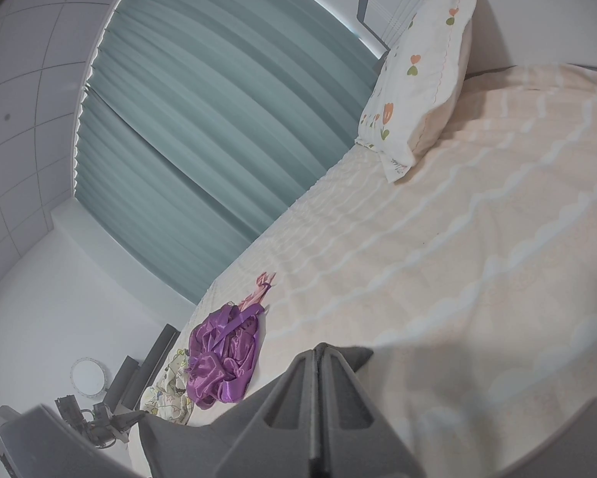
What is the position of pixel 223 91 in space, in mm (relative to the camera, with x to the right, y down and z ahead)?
(-529, -1014, 1157)

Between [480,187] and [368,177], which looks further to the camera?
[368,177]

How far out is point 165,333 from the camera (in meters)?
2.20

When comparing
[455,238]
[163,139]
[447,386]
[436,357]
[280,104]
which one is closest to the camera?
[447,386]

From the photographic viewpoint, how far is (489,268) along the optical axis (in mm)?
115

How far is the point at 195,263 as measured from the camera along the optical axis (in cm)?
211.2

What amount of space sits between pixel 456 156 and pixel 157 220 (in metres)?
2.33

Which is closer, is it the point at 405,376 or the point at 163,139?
the point at 405,376

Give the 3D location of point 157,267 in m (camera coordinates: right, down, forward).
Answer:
(-1.821, 0.349, 2.269)

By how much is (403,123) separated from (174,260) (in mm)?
2520

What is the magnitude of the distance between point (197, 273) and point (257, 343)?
7.203 feet

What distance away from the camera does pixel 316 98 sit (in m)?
1.15

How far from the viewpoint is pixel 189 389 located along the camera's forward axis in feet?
1.06

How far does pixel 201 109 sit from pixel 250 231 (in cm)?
106.2

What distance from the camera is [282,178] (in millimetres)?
1474

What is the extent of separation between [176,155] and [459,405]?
1938mm

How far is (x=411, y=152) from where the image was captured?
11.78 inches

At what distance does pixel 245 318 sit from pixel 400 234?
0.33 meters

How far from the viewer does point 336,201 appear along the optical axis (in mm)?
545

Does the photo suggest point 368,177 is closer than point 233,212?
Yes

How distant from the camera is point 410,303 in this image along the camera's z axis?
162 mm

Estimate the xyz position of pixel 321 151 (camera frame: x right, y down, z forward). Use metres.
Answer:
(0.157, -0.610, 1.331)

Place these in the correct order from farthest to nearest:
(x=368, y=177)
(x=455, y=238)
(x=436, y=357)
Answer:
(x=368, y=177)
(x=455, y=238)
(x=436, y=357)
